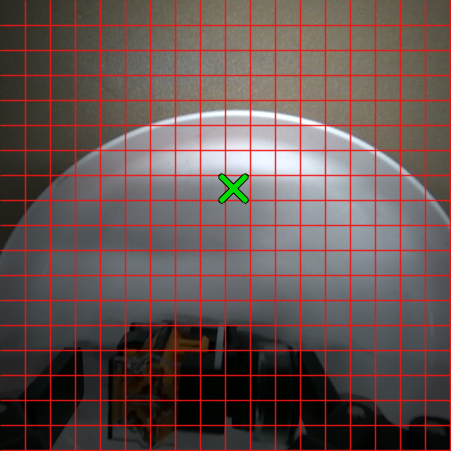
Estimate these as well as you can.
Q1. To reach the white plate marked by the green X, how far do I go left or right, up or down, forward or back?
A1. It needs 1.7 cm to the right, 7.7 cm up and 1.9 cm back.

